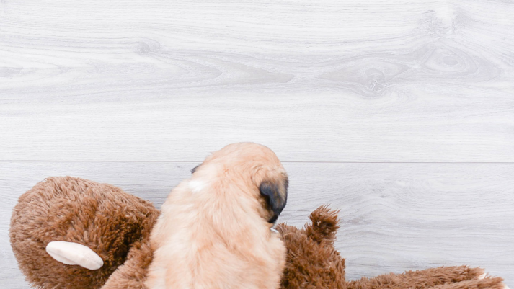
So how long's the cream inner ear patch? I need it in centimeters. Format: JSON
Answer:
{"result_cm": 5.4}
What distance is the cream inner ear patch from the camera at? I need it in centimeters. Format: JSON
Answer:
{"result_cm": 57.5}
